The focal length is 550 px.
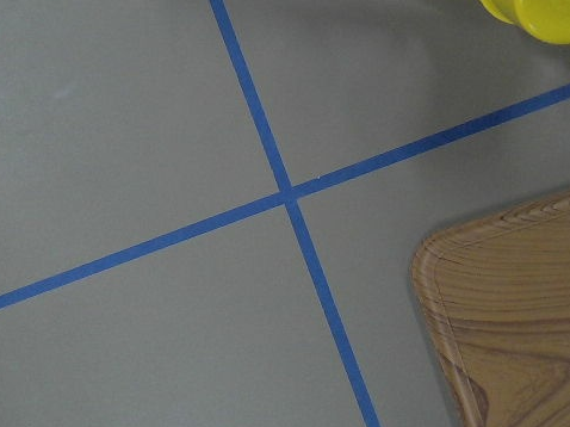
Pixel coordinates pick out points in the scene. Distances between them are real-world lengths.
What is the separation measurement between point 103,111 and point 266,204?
0.499ft

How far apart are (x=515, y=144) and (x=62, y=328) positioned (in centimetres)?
37.9

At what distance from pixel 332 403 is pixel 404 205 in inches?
6.31

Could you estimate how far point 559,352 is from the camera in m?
0.400

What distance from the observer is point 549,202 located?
1.314ft

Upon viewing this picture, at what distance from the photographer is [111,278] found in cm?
44.0

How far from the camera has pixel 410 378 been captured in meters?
0.424

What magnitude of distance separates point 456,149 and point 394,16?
0.110 metres

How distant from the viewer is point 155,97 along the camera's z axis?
432 millimetres

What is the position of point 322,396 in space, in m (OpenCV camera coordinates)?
(0.028, 0.140, 0.430)

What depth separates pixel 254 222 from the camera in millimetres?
430

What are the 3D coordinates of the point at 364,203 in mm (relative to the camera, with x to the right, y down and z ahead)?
(60, -8, 423)

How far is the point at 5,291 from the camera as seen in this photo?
17.63 inches

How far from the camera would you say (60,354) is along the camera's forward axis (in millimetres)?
446

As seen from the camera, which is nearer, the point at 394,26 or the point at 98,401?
the point at 394,26

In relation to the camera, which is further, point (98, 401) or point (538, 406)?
point (98, 401)

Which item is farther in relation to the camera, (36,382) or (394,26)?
(36,382)

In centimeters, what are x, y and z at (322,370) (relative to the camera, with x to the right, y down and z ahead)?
(2.8, 12.0, 43.0)

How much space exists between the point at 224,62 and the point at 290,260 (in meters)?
0.162

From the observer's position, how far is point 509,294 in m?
0.402

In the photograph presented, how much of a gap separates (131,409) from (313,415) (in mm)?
144
